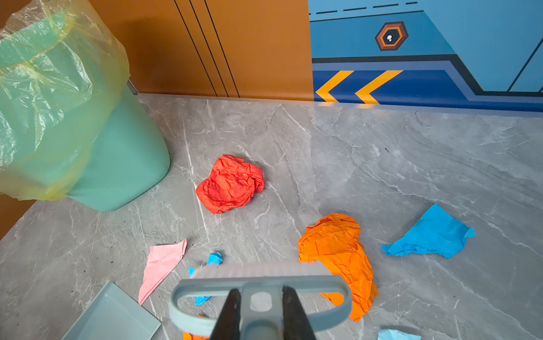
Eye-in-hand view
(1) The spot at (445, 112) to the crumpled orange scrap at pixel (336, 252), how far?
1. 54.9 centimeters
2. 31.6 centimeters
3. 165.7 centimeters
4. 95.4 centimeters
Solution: 2
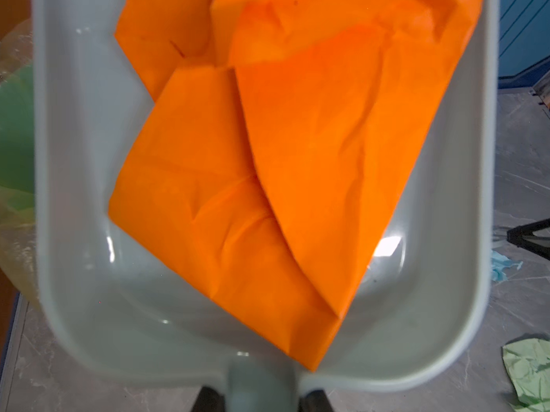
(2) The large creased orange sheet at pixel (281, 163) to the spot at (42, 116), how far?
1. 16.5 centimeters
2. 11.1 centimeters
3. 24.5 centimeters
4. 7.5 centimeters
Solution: 4
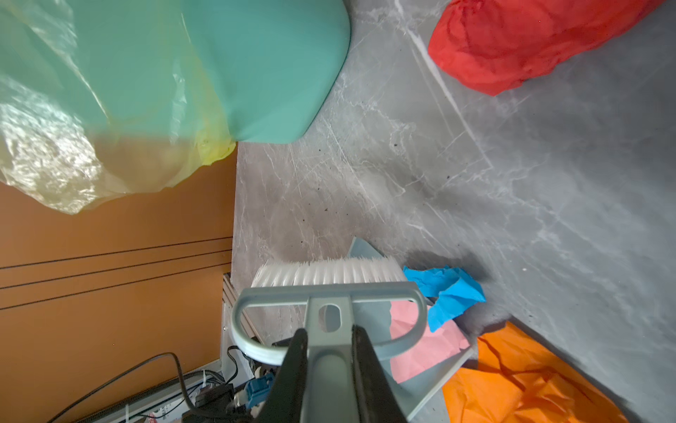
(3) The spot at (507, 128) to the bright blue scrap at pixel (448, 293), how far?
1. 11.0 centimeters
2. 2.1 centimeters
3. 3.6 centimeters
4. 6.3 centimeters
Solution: 1
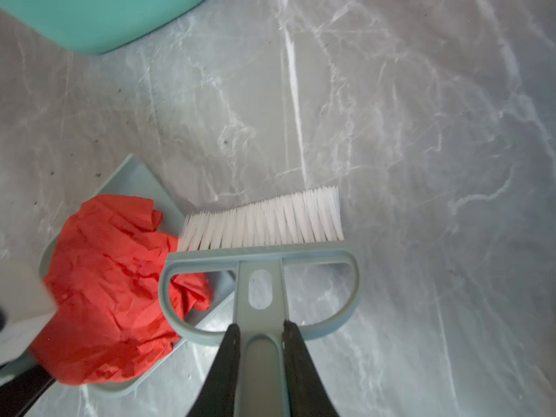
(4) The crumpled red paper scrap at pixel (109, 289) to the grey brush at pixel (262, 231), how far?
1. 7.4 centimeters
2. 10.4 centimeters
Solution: 2
